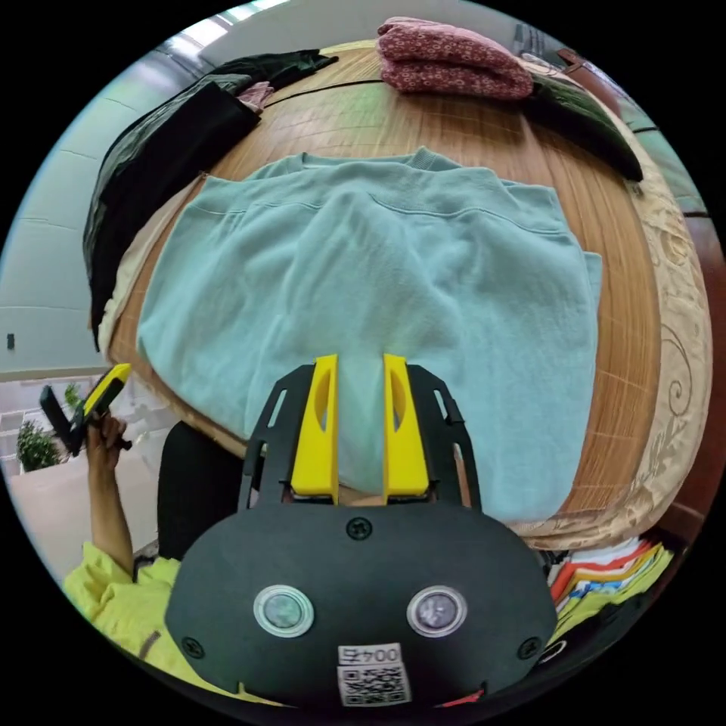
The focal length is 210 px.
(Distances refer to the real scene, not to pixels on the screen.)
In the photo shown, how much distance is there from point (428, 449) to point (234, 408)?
206 millimetres

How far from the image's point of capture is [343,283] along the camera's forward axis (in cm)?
18.1

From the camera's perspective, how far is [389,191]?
184 millimetres

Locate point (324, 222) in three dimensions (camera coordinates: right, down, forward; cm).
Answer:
(-3.8, -14.6, 18.2)

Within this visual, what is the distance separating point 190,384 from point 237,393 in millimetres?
86

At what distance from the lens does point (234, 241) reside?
0.198 metres

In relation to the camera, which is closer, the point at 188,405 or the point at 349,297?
the point at 349,297

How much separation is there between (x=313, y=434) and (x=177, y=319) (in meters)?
0.290

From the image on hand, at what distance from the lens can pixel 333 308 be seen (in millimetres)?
182

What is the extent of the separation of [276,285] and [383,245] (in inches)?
4.44

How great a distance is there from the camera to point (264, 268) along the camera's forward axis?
0.197 m

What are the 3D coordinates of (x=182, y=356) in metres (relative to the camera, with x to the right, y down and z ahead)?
(-0.236, -0.014, 0.218)

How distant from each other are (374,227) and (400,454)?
19.4 centimetres

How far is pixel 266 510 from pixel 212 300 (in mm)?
254

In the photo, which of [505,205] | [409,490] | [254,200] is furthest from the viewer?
[254,200]

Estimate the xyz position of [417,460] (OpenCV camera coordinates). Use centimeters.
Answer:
(1.9, 3.2, 6.7)

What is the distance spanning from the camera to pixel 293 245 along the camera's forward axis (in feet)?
0.625

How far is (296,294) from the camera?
0.190 metres

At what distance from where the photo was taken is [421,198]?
17.8 centimetres

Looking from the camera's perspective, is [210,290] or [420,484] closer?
[420,484]

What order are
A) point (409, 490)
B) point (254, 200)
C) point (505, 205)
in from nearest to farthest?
point (409, 490) → point (505, 205) → point (254, 200)

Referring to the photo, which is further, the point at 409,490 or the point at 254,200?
the point at 254,200

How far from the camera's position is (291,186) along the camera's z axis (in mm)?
207
